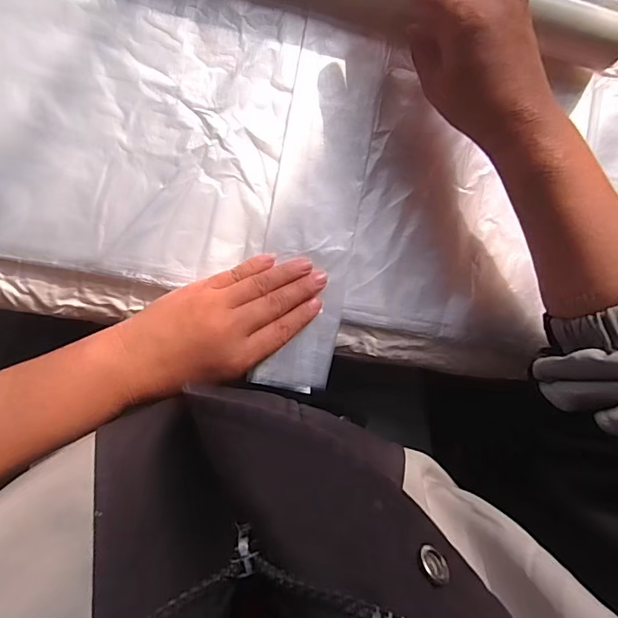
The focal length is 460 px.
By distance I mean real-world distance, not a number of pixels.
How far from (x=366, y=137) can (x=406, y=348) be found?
16.0 cm

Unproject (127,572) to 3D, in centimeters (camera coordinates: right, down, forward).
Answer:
(-7.1, 10.0, 18.9)

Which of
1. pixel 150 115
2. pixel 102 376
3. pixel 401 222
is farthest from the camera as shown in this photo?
pixel 401 222

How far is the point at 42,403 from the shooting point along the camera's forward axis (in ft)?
0.840

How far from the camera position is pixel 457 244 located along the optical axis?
13.68 inches

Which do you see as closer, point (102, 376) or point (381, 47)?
point (102, 376)

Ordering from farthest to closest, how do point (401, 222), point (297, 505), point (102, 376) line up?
point (401, 222) > point (102, 376) > point (297, 505)

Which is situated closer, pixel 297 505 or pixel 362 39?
pixel 297 505

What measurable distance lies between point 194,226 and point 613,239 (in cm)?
25.6

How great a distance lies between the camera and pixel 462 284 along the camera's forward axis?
348 millimetres

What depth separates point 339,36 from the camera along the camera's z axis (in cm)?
31.7

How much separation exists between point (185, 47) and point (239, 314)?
193 mm

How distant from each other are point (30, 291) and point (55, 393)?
0.089 meters

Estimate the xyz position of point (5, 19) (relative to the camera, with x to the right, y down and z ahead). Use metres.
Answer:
(-0.206, -0.197, 0.276)

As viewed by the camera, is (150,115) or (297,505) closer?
(297,505)

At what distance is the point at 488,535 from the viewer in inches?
9.87

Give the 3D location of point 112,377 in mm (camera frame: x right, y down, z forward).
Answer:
(-117, 39, 272)

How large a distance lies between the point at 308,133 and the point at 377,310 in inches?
5.44

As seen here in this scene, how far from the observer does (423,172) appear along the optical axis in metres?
0.339

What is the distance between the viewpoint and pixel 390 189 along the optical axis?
1.103 ft

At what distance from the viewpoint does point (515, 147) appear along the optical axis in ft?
0.882

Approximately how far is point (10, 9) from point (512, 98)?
33.2cm

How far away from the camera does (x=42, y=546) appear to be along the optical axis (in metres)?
0.185
